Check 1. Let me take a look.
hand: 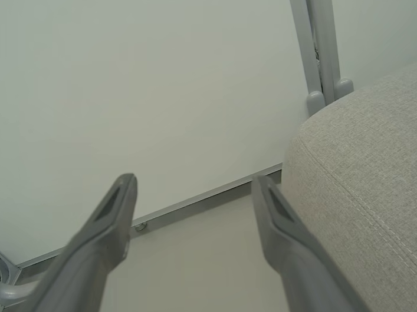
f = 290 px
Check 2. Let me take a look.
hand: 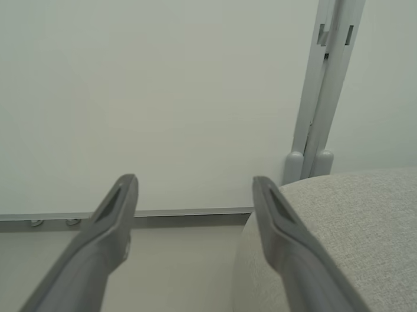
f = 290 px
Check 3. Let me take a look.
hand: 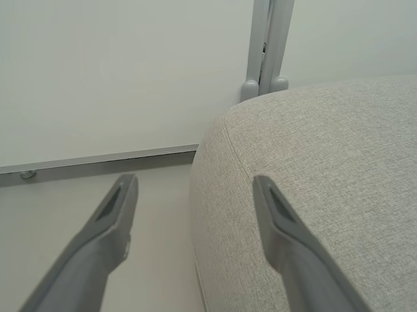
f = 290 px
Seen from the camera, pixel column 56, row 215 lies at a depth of 62.6 centimetres.
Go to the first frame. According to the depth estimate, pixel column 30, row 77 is 56.7 centimetres from the camera.
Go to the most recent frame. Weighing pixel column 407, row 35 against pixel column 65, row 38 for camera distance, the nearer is pixel column 65, row 38.
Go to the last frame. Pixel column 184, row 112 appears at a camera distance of 65.5 centimetres.
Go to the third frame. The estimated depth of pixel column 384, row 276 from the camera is 18.2 centimetres.
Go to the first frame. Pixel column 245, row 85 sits 65.2 centimetres from the camera.
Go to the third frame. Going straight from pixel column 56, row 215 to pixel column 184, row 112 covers 37.2 centimetres.
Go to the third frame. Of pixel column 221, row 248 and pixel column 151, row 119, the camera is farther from pixel column 151, row 119.
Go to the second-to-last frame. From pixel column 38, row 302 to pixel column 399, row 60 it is 70.6 centimetres.
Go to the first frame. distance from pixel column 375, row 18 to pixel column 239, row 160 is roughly 42.2 centimetres
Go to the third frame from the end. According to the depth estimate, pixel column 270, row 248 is 8.7 centimetres from the camera.
